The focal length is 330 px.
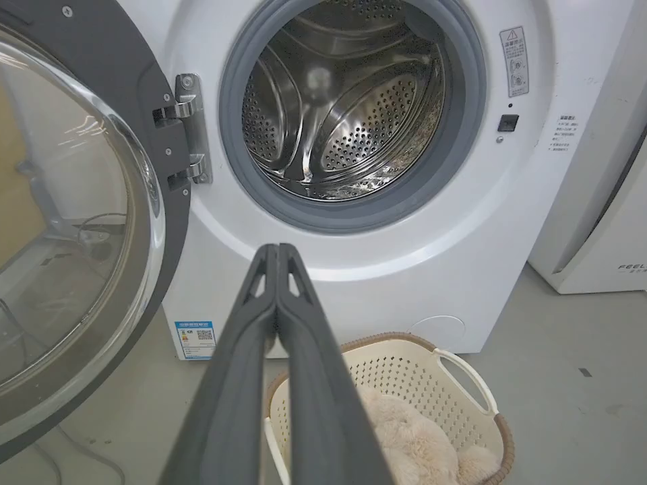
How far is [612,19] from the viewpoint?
0.375 meters

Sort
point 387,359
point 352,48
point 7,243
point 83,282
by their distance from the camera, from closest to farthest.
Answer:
point 7,243
point 83,282
point 387,359
point 352,48

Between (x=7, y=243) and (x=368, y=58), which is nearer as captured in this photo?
(x=7, y=243)

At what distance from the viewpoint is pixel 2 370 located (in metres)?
0.261

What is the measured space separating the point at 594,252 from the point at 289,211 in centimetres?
73.9

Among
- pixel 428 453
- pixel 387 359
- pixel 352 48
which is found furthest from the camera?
pixel 352 48

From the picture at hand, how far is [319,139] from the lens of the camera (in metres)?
0.804

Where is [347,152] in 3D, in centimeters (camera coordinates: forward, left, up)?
(79.9, -5.3, 21.6)

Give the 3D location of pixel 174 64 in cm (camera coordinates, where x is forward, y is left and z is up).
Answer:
(36.0, 17.5, 21.0)

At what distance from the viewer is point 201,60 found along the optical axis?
1.194 ft

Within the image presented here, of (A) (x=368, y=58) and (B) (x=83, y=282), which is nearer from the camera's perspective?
(B) (x=83, y=282)

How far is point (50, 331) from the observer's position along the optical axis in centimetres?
29.0

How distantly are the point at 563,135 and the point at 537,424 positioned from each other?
1.623 feet

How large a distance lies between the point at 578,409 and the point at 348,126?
0.722m

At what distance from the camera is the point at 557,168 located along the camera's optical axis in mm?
474

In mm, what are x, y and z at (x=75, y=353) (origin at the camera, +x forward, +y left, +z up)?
(288, 239, -108)

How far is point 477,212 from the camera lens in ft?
1.701

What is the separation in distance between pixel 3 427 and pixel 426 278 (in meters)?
0.544

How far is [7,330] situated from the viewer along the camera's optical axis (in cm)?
25.9

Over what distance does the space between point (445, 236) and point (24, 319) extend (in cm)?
54.2

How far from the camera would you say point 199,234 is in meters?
0.469

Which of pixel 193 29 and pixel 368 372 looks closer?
pixel 193 29

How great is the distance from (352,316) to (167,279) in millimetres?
326
